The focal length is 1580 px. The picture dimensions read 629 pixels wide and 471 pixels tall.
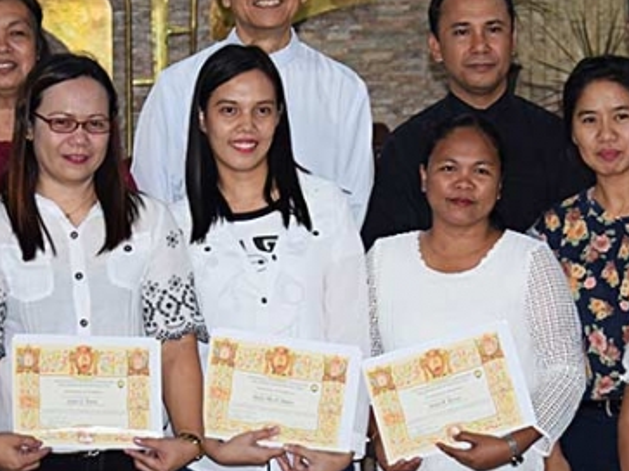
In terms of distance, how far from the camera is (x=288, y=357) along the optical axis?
3.43 m

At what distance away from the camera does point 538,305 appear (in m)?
3.57

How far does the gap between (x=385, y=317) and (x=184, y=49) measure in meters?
5.14

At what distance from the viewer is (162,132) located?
427cm

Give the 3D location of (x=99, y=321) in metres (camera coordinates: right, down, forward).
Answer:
(-0.46, 0.18, 3.40)

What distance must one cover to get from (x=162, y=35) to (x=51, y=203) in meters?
5.17

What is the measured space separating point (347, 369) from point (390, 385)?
0.12 metres

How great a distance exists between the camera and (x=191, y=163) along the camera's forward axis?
368cm

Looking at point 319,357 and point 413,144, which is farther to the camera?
point 413,144

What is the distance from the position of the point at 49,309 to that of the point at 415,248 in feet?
2.87

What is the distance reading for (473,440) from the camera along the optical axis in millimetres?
3463

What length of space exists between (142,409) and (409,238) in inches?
31.2

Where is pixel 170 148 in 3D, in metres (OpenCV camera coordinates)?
(-0.39, -0.24, 4.26)

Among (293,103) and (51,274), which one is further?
(293,103)

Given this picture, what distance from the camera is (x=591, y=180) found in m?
4.06

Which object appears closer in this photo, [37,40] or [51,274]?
[51,274]

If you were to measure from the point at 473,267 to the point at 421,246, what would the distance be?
15 cm

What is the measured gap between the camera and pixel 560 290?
11.8 ft

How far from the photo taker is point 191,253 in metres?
3.58

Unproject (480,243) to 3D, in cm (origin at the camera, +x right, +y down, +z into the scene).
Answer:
(39, 2, 366)

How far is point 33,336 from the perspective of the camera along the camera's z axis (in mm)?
3314
